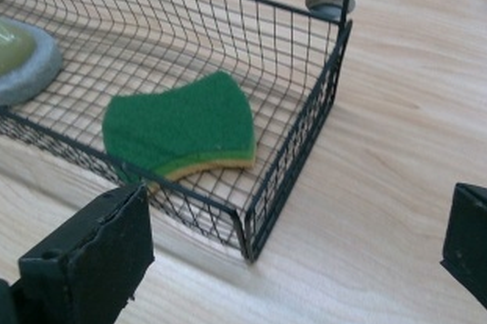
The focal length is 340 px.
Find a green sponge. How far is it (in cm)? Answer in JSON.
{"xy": [177, 132], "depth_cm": 22.7}
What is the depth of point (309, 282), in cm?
20.5
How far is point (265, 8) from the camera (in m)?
0.34
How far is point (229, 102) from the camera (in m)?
0.24
